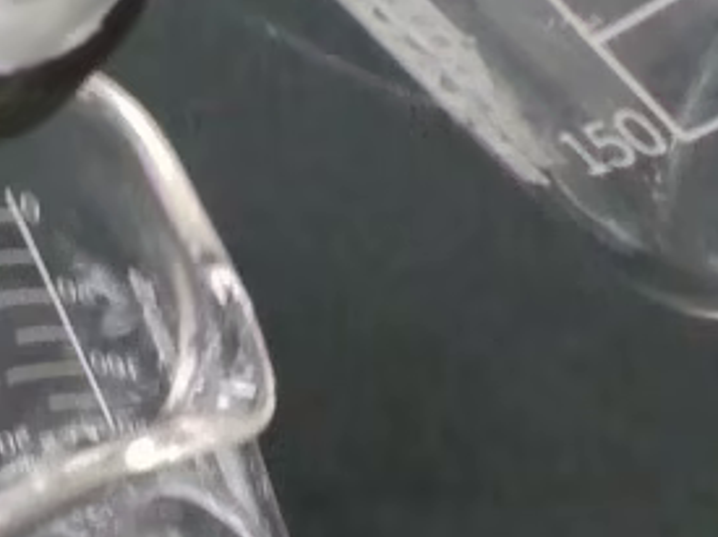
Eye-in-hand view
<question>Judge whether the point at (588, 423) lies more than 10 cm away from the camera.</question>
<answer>Yes</answer>
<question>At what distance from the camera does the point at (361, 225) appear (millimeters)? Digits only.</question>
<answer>292</answer>
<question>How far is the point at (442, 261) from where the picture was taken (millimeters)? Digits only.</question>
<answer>284</answer>
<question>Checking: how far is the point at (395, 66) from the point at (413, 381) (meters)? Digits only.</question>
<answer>0.076</answer>
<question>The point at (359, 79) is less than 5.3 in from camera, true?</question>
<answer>No</answer>
